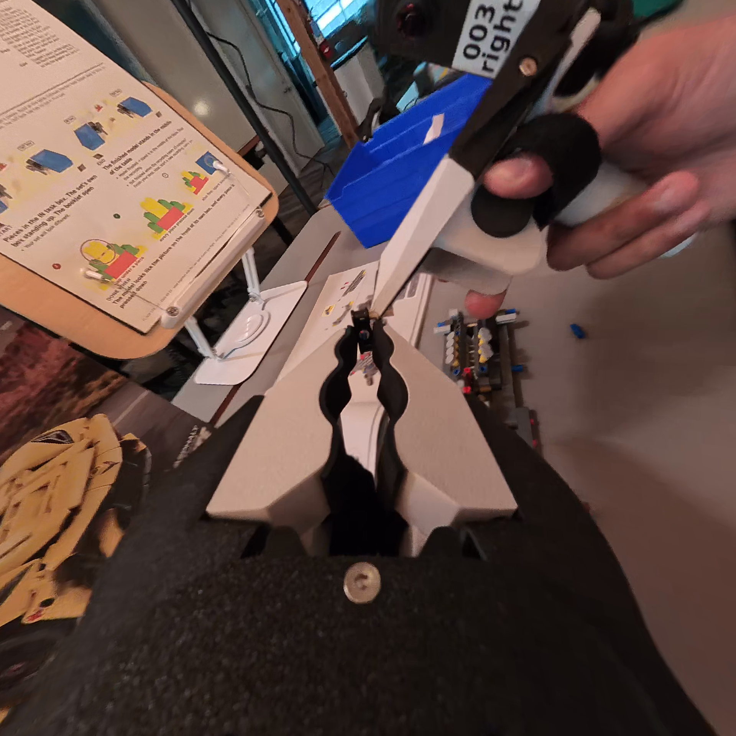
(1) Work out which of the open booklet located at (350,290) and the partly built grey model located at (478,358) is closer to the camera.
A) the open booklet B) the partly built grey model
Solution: B
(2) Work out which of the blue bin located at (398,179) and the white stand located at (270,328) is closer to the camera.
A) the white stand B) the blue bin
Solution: B
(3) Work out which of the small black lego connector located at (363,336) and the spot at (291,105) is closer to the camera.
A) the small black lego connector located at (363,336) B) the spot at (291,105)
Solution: A
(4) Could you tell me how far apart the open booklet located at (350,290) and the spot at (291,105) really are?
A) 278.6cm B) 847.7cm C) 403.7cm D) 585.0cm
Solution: D
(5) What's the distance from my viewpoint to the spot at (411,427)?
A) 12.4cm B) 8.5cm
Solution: B
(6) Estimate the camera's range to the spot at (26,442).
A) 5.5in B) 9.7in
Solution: B
